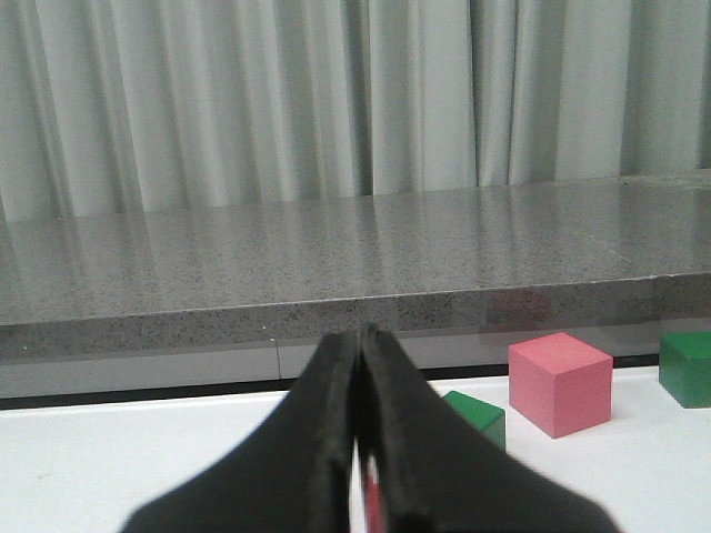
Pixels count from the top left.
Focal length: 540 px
What's the depth to the spot at pixel <520, 515>? Use centimetres. Number only. -> 5.8
Not the pixel distance, the real one: how far is the spot at pixel <542, 157> from the spot at pixel <220, 385>? Use centimetres. Number only. -> 86.0
The spot at pixel <220, 385> further away than the spot at pixel <542, 157>? (Y/N) -> N.
Say the depth of the spot at pixel <476, 77>. Use centimetres. Number only. -> 111.0
Is it the spot at pixel <138, 359> or the spot at pixel <342, 172> that's closer to the camera? -> spot at pixel <138, 359>
what's the real distance the spot at pixel <476, 77> to the spot at pixel <376, 282>
Use centimetres. Number only. -> 68.6
